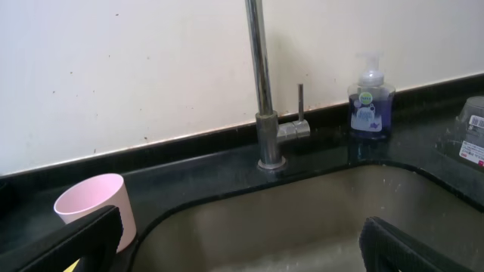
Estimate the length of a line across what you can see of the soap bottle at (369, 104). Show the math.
True span ≈ 16.7 cm
Opposite edges: (366, 138), (375, 53)
Span in the image = sqrt((375 - 366)^2 + (138 - 53)^2) = 85 px
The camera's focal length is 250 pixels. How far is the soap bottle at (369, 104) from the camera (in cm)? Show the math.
Distance from the camera = focal length * true span / span in the image = 250 * 16.7 / 85 = 49.1 cm
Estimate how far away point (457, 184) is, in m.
0.343
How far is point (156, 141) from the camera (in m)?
0.503
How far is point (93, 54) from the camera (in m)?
0.424
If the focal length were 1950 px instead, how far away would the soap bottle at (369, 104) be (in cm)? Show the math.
Distance from the camera = focal length * true span / span in the image = 1950 * 16.7 / 85 = 383.1 cm
